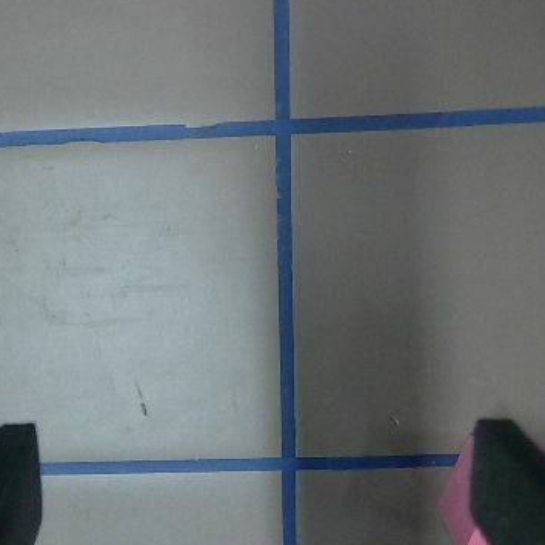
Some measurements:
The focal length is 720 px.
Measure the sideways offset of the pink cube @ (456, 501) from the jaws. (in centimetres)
right by 15.6
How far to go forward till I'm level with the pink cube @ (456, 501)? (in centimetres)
30.7
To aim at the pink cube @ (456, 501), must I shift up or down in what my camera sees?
down
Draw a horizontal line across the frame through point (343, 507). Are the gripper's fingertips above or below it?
above
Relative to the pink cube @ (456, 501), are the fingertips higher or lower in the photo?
higher
